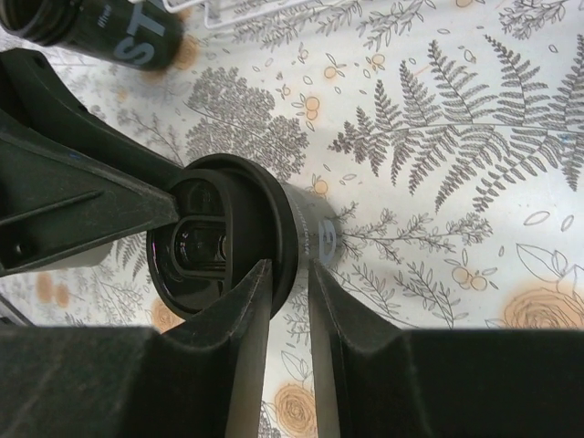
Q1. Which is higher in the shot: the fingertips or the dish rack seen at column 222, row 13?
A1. the dish rack seen at column 222, row 13

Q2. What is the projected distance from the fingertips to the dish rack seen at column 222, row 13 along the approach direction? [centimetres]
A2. roughly 24.2 cm

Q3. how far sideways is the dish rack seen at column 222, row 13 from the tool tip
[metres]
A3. left 0.058 m

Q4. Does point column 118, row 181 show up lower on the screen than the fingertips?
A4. no

